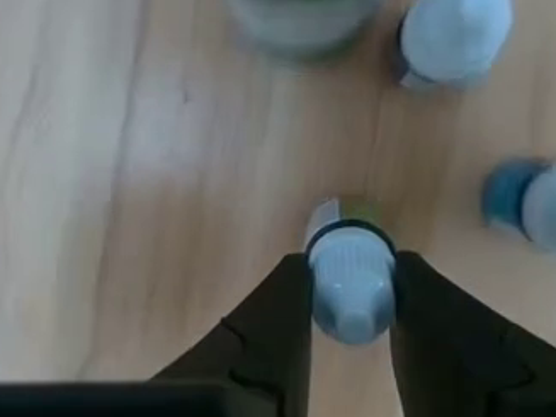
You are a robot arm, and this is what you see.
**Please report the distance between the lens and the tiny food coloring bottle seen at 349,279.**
About 9.3 centimeters from the camera.

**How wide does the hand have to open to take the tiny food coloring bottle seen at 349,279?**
roughly 1.4 centimeters

